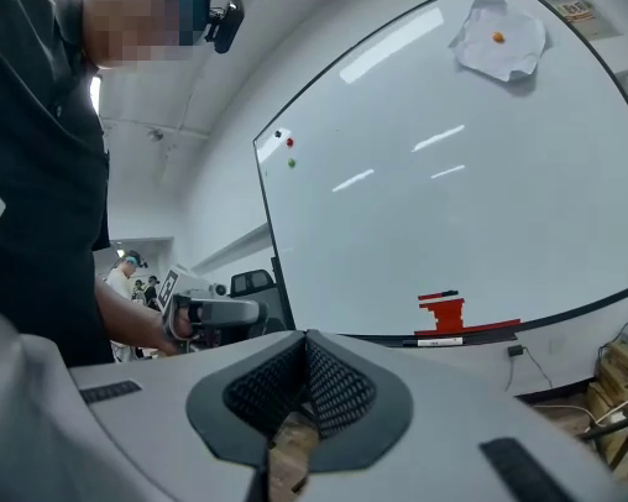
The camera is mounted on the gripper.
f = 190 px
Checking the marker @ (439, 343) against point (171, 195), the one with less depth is the marker @ (439, 343).
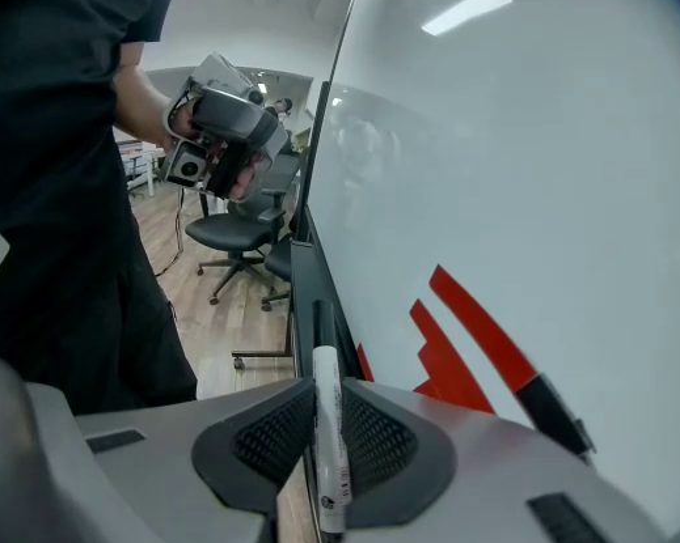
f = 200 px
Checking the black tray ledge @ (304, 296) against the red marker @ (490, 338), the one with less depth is the red marker.
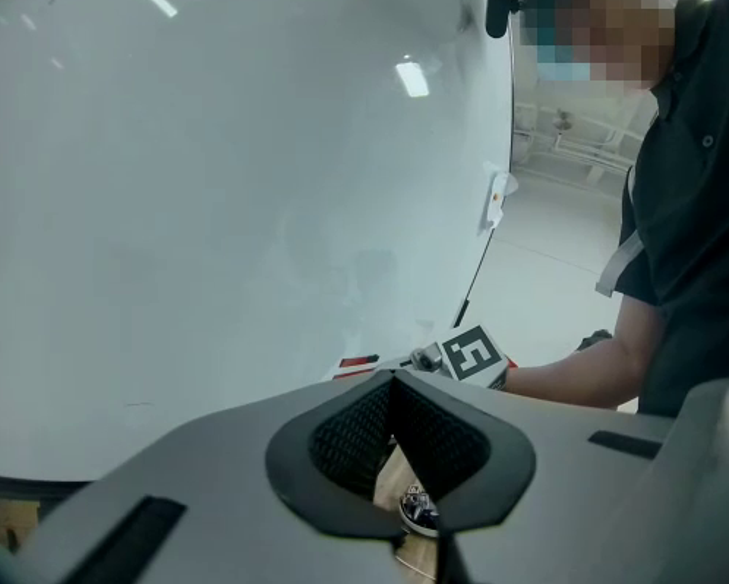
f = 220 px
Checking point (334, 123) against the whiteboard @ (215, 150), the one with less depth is the whiteboard @ (215, 150).
